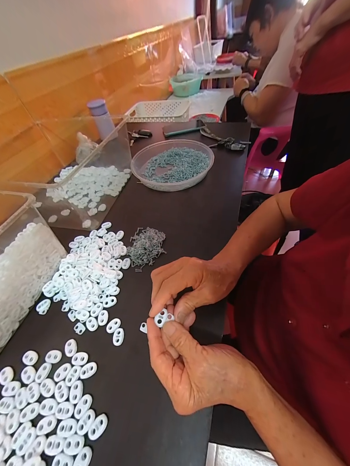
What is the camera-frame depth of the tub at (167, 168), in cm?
51.3
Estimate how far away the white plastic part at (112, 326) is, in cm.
27.3
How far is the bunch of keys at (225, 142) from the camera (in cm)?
60.3
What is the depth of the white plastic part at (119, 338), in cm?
26.3
